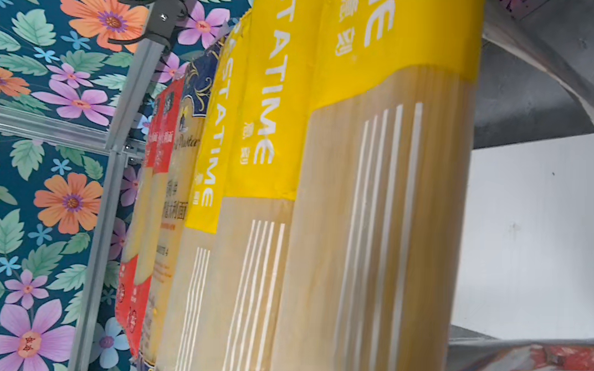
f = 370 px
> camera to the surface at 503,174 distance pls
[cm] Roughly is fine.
Approximately 39 cm.
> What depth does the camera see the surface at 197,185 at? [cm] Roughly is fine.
It's about 28 cm away.
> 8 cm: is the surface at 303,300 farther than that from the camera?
Yep
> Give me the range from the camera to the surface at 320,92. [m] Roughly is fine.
The camera is 0.15 m from the surface at 320,92.
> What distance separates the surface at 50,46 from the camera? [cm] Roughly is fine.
Roughly 63 cm from the viewpoint.
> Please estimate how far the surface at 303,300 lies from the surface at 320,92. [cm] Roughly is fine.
Roughly 7 cm in a straight line.
